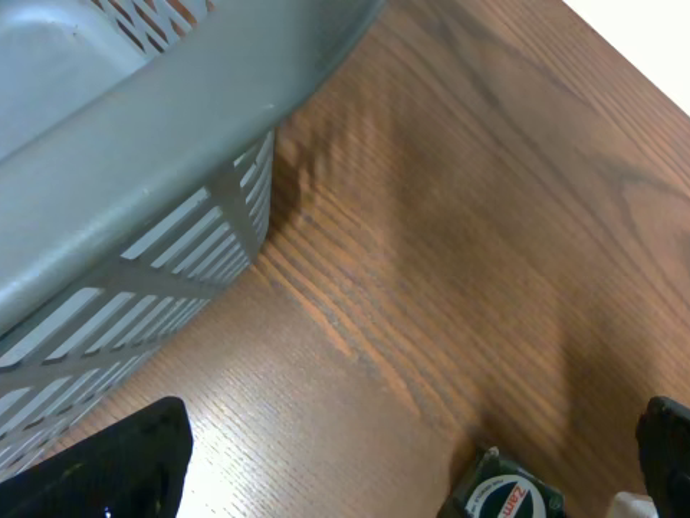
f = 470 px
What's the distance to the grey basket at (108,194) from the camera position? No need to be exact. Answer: about 8cm
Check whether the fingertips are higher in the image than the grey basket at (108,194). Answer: no
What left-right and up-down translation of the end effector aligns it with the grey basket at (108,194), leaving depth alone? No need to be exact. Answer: 5cm left, 5cm up
